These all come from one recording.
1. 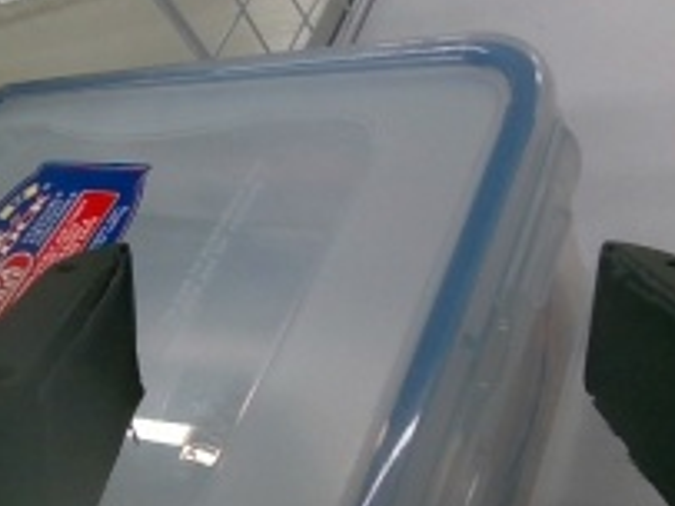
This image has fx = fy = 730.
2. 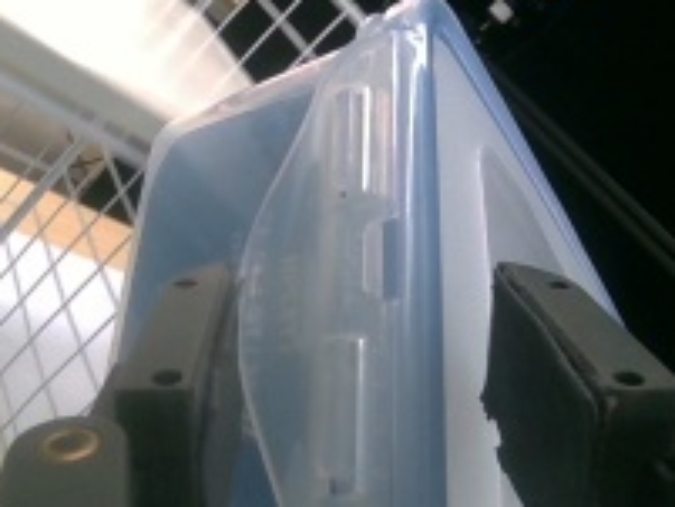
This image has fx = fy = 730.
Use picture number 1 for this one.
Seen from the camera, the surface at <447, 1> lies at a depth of 26.2 centimeters.
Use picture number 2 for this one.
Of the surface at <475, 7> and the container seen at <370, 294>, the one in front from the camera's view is the container seen at <370, 294>.
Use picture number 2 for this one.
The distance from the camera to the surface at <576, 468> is 8.0 centimeters.
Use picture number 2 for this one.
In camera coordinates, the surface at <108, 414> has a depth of 7.3 centimeters.
